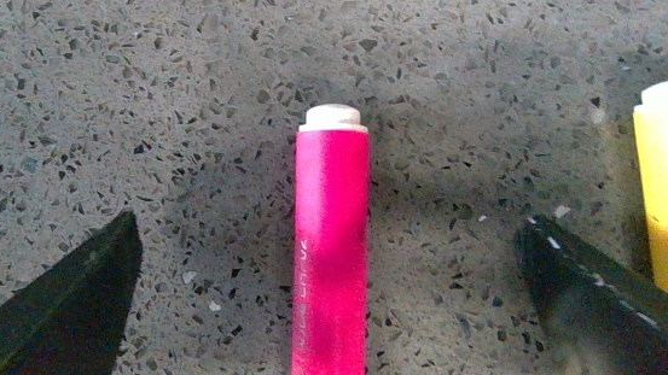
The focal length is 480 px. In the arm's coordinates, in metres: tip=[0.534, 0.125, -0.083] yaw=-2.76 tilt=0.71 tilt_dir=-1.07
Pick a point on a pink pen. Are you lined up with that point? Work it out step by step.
Pink pen: at (332, 247)
Spot straight below the gripper: (319, 228)
Offset right in the picture ≈ 0.003 m
Offset up in the picture ≈ -0.003 m
Picture right, in the arm's axes = (cos(yaw), sin(yaw)) = (cos(-2.76), sin(-2.76)) = (-0.928, -0.372)
Picture up, in the arm's axes = (-sin(yaw), cos(yaw)) = (0.372, -0.928)
Move = offset right * picture right + offset up * picture up = 0.003 * (-0.928, -0.372) + (-0.003) * (0.372, -0.928) = (-0.004, 0.002) m
Target = tip + move = (0.534, 0.125) + (-0.004, 0.002) = (0.530, 0.127) m
Length of the move = sqrt((-0.004)^2 + 0.002^2) = 0.004 m
Lined up (within 0.02 m)? 0.004 < 0.02, so yes
